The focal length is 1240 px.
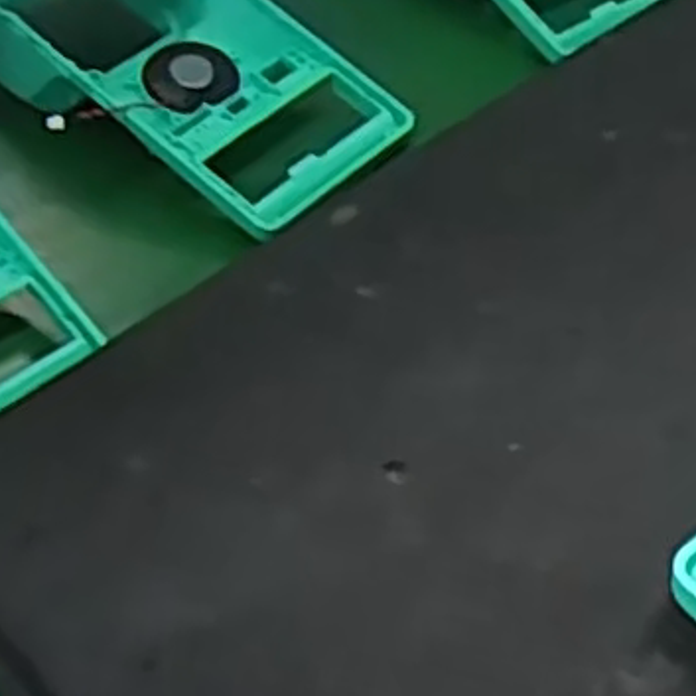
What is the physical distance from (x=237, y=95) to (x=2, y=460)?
7.25 inches

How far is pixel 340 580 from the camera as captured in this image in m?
0.29

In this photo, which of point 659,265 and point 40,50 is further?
point 40,50

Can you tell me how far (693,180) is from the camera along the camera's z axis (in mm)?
378

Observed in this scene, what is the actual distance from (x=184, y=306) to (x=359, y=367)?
5.5 cm

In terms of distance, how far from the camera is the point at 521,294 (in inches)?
13.85

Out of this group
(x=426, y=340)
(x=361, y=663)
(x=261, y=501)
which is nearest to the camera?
(x=361, y=663)

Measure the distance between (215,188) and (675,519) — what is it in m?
0.20

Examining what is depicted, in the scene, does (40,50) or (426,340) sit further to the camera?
(40,50)

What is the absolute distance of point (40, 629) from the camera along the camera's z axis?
11.32 inches

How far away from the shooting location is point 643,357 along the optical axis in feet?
1.08

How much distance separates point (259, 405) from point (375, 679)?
8.5 cm

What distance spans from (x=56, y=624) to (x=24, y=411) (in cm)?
6.7

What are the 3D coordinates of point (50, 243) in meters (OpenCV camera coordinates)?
(-0.108, -0.038, 0.458)

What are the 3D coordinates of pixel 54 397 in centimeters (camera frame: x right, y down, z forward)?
(-7.8, 1.3, 33.5)

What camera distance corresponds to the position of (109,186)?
452 millimetres

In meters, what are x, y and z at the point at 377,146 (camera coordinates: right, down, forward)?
(0.011, -0.072, 0.442)

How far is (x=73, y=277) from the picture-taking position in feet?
1.48

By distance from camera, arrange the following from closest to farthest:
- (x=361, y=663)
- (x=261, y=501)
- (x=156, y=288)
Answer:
(x=361, y=663), (x=261, y=501), (x=156, y=288)

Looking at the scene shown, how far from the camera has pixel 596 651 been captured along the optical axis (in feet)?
0.89

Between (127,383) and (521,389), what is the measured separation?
4.12 inches

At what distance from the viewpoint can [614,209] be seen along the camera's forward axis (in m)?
0.37

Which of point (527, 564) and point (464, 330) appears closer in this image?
point (527, 564)
